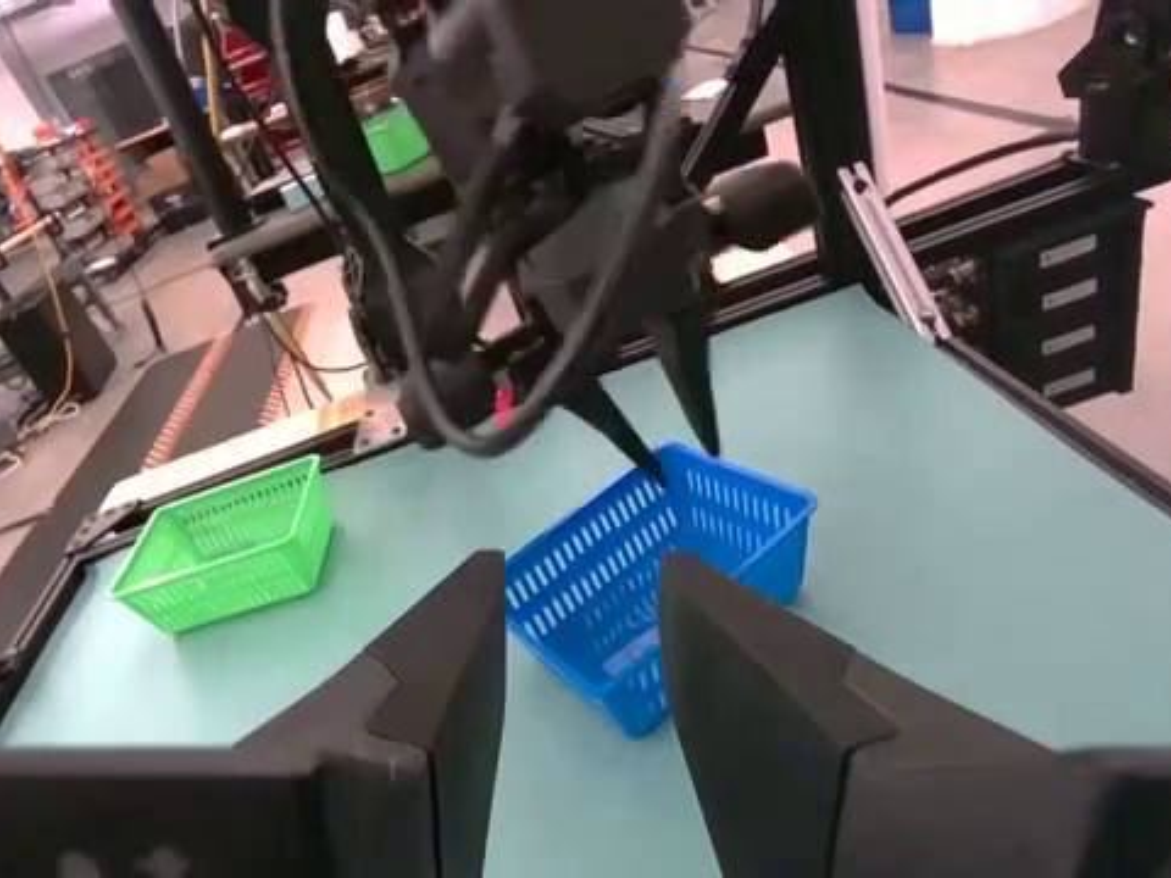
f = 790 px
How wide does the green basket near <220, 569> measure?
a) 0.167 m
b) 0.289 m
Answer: a
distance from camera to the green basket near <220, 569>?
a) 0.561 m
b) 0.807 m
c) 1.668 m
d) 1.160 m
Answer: a
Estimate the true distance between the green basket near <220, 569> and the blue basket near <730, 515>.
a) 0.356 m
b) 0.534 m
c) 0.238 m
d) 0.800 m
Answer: a
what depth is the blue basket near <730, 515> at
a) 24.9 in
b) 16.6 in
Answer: b
